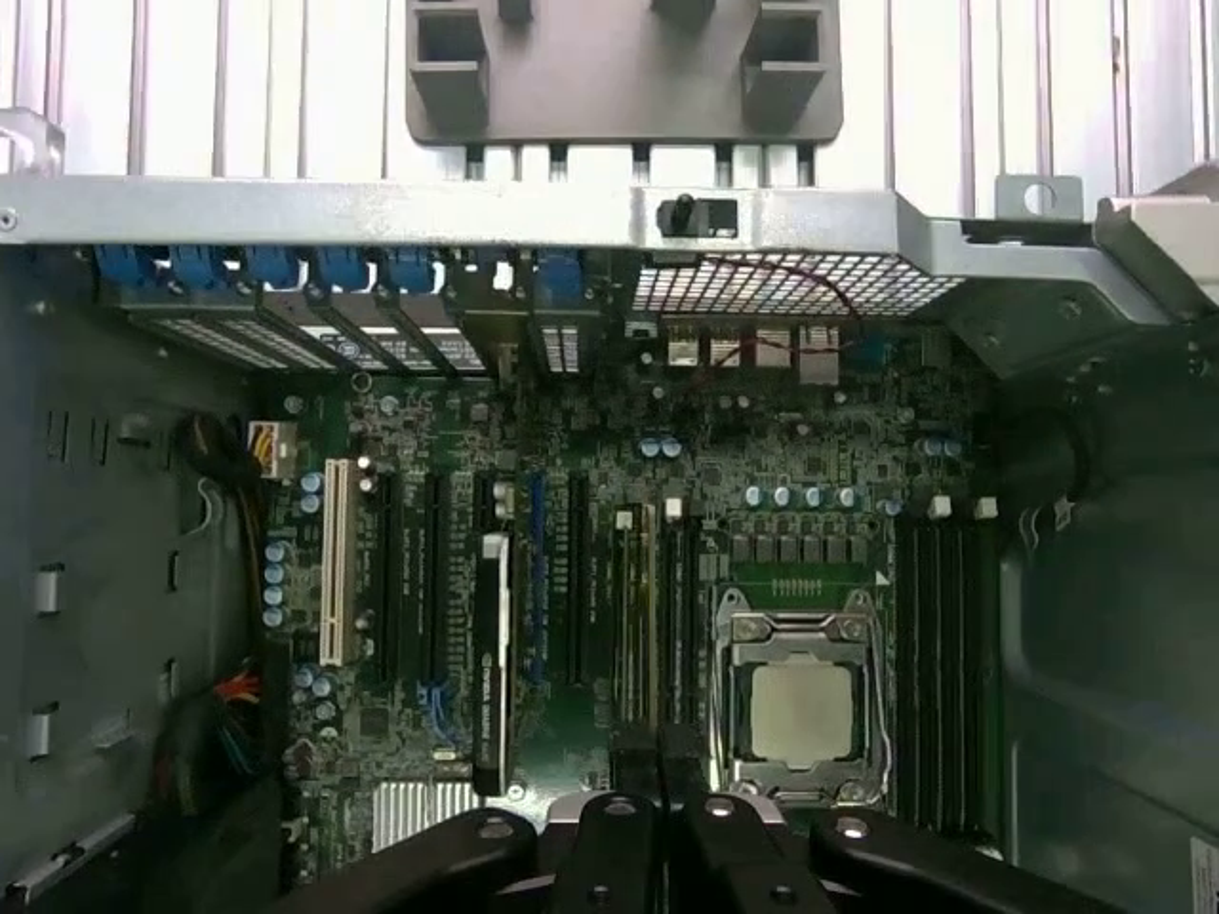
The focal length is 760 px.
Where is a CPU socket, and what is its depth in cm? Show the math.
Pixel: (800, 709)
Opposite edges: (801, 610), (801, 802)
Span in the image = 802 − 610 = 192 px
True span ≈ 8.2 cm
Distance from the camera = focal length × true span / span in the image = 760 × 8.2 / 192 = 32.5 cm
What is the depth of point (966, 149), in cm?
36.5
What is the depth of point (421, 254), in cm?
21.1
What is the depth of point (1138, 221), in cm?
19.2
